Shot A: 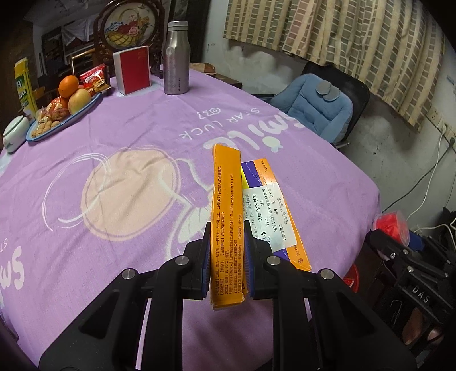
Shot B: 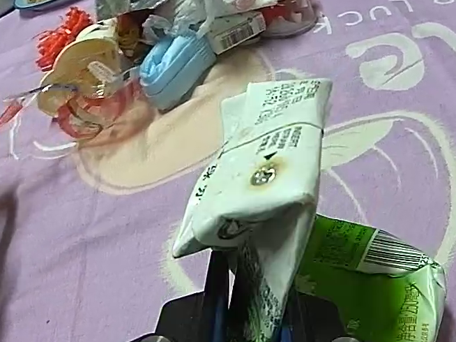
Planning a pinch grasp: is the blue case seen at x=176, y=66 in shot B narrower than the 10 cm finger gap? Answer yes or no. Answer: yes
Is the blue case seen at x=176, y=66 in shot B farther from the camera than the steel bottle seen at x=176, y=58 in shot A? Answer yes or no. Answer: no
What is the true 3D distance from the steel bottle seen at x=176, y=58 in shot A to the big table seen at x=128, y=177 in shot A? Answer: about 32.8 cm
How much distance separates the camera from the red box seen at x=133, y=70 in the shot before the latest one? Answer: about 38.1 cm
